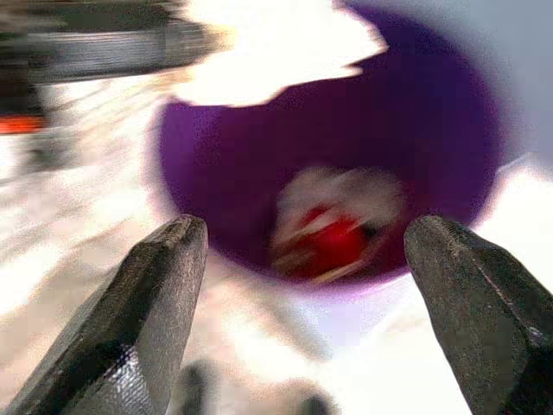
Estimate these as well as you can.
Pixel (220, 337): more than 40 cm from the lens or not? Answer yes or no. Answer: Yes.
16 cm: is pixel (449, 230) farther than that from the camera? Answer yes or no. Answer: No.
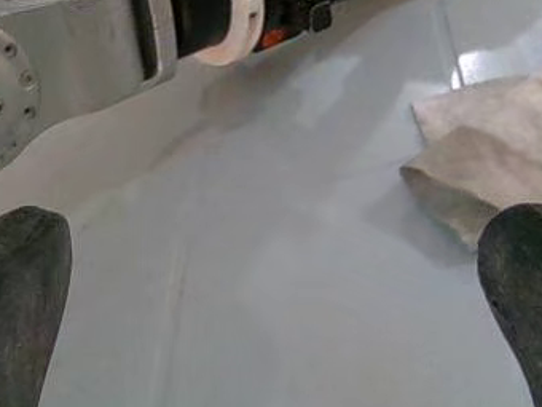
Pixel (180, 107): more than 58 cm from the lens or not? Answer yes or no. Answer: No.
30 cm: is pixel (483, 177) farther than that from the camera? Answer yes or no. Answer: No.
